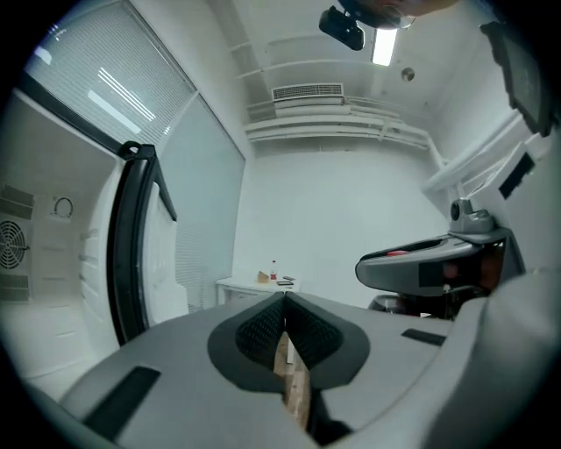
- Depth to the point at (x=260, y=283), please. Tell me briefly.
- The depth is 1.25 m.
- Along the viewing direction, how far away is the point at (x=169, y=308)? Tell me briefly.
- That's 0.29 m.
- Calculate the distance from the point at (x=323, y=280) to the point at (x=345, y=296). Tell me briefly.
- Somewhere around 0.37 m.
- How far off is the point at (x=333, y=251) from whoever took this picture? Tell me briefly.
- Depth: 1.59 m.
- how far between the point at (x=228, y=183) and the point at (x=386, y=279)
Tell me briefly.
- About 1.61 m, straight-line.
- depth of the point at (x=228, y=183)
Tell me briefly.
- It's about 1.43 m away.
